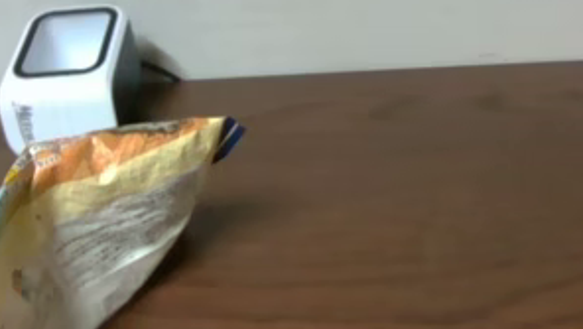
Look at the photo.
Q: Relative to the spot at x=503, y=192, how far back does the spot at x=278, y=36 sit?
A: 18.1 centimeters
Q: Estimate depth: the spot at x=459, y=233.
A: 38.5 centimeters
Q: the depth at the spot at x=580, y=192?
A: 40.4 centimeters
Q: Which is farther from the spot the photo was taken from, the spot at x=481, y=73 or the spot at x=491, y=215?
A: The spot at x=481, y=73
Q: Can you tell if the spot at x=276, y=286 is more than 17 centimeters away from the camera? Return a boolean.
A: True
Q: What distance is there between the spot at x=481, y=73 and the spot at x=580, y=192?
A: 20.2 centimeters
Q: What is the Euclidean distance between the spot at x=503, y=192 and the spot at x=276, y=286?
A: 16.5 centimeters
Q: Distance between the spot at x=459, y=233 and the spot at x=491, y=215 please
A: 2.8 centimeters
